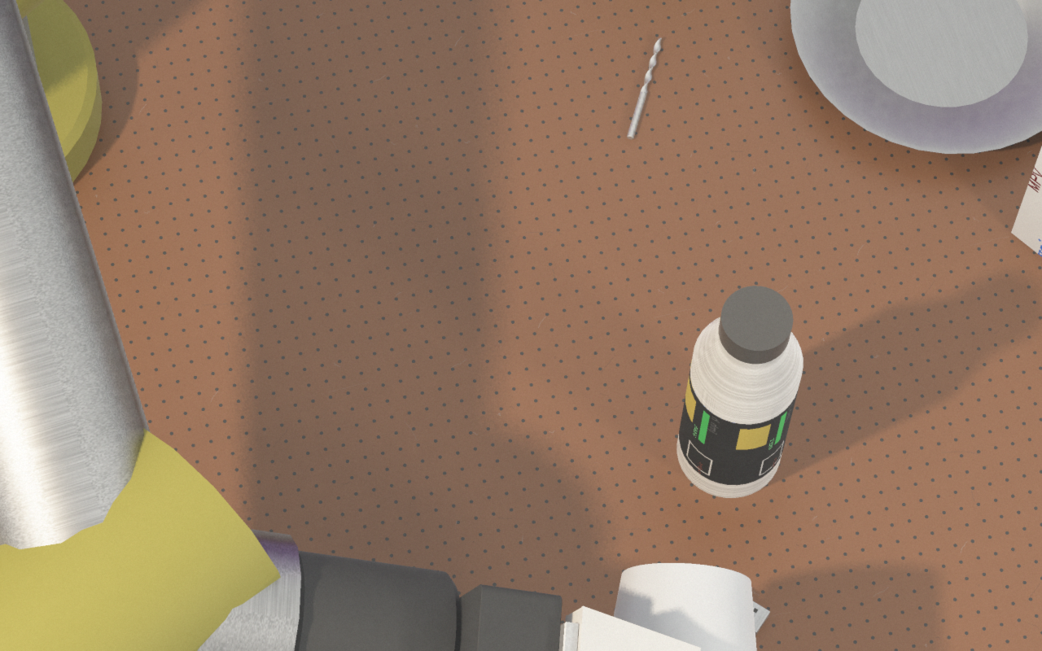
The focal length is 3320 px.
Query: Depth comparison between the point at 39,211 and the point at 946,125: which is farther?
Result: The point at 946,125, it's more distant.
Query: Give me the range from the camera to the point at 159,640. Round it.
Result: 1.3 m from the camera.
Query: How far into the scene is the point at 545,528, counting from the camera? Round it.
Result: Roughly 1.5 m.
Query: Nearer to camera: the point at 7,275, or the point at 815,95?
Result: The point at 7,275 sits closer.
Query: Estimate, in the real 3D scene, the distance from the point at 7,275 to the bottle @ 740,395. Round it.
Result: Estimated: 0.3 m.
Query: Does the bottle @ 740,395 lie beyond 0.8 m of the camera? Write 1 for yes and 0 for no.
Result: 1
